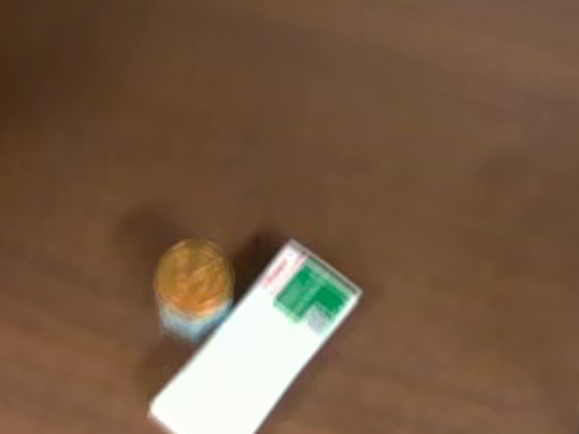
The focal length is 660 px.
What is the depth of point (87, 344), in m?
0.381
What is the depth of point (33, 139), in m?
0.438
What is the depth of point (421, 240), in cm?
41.5
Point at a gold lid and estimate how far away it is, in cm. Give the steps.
Position in the image: (196, 274)
Endpoints: (155, 277), (232, 277)
Span in the image = 232 - 155 = 77 px
True span ~ 4.0 cm
Depth = focal length * true span / span in the image = 660 * 4.0 / 77 = 34.3 cm
